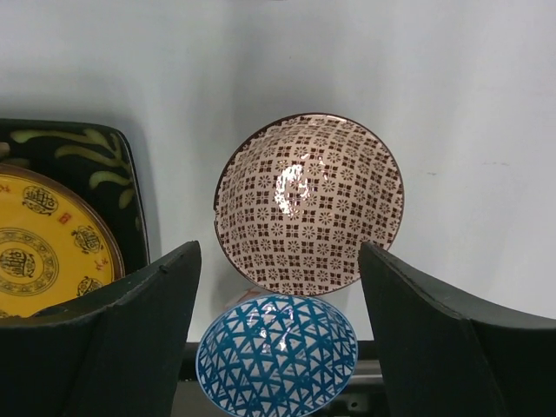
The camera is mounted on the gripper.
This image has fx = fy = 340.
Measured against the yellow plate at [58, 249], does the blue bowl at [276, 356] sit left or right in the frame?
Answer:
Right.
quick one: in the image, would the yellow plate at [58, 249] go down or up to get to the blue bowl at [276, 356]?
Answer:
Down.
